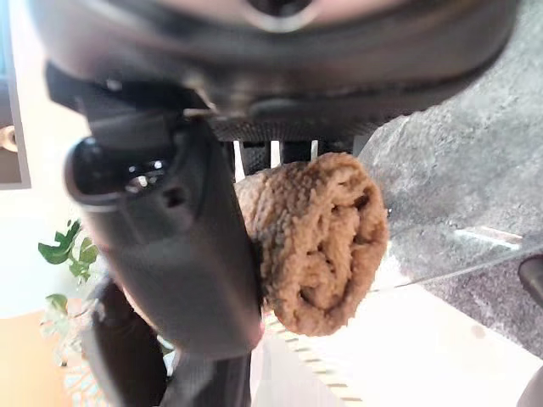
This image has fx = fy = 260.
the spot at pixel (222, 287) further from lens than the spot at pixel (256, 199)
no
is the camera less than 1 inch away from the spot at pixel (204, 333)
no
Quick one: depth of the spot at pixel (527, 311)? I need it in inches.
17.6 inches.
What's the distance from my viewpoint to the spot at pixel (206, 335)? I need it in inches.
The depth is 3.0 inches.
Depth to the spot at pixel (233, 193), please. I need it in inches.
2.7 inches, roughly.
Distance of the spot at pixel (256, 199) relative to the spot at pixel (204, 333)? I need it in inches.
roughly 1.9 inches
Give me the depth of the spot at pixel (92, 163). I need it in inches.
2.1 inches or so.
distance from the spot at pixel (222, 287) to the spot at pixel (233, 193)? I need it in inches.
I get 1.0 inches.
